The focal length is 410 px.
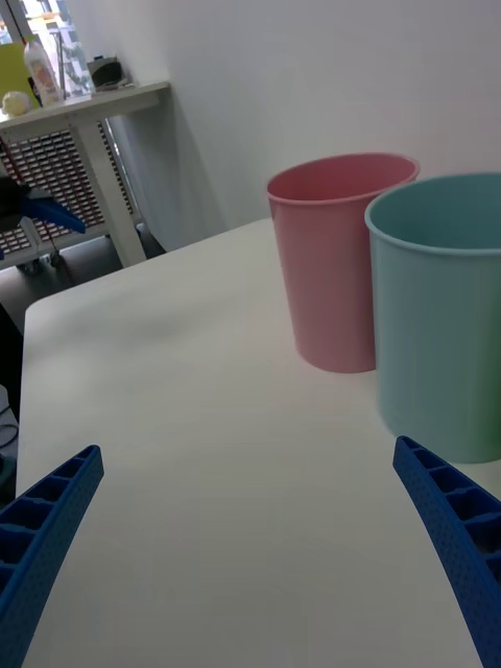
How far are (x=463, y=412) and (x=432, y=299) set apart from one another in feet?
0.382

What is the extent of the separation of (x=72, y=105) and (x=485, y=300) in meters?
1.470

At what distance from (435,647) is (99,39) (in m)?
2.657

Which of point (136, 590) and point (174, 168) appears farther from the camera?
point (174, 168)

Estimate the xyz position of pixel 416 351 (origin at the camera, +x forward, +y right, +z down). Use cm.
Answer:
(33.6, 14.0, 1.2)

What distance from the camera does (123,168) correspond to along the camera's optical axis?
3031 mm

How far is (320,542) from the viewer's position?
1.155 feet

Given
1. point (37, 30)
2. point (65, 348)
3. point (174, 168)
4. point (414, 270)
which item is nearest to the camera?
point (414, 270)

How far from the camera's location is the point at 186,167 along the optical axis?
5.155 ft

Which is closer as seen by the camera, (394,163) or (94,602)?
(94,602)

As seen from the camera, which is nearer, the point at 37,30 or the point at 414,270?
the point at 414,270

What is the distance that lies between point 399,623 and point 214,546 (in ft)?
0.522

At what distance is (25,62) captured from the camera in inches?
54.06

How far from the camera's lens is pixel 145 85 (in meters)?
1.407

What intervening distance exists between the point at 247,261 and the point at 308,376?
1.243 feet

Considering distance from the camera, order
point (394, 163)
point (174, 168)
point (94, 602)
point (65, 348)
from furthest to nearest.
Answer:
point (174, 168) → point (65, 348) → point (394, 163) → point (94, 602)

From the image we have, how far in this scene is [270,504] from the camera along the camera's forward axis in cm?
39.1

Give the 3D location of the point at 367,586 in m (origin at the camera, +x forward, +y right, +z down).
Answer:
(0.317, 0.095, 0.195)

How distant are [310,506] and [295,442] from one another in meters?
0.079

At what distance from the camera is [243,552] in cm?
35.7

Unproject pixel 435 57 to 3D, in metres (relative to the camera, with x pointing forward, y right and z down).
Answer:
(0.471, 0.220, -0.325)

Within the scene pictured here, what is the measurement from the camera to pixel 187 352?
62.0 cm

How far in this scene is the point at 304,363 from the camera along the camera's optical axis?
54.8 cm
